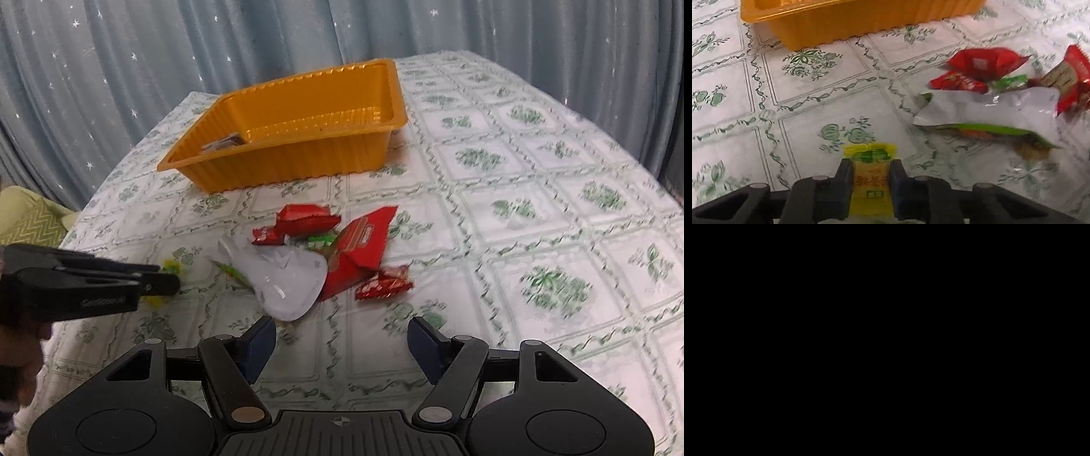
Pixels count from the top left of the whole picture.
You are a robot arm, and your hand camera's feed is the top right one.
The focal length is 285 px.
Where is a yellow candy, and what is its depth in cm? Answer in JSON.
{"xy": [871, 179], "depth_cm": 14.1}
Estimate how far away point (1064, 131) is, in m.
0.193
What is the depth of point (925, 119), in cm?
18.9
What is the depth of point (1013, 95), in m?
0.185
